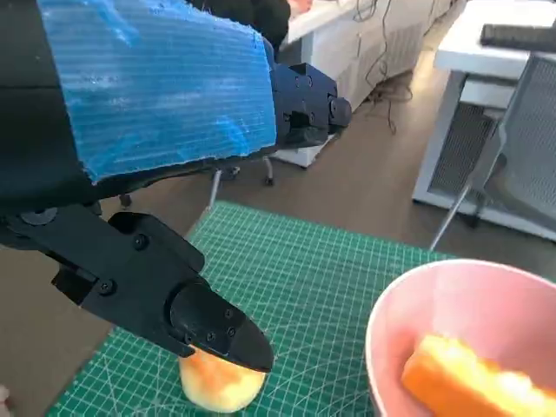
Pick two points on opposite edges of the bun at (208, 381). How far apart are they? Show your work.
Actual size ≈ 6.5 cm
Edges: (179, 371), (254, 398)
Size in pixels = √((254 − 179)² + (398 − 371)²) = 80 px
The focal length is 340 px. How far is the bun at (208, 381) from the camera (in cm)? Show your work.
Depth = focal length × actual size ÷ size in pixels = 340 × 6.5 ÷ 80 = 27.6 cm
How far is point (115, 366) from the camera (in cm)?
31.4
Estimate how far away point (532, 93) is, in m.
0.781
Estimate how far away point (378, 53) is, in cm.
216.6
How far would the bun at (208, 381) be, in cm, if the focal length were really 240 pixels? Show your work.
Depth = focal length × actual size ÷ size in pixels = 240 × 6.5 ÷ 80 = 19.5 cm
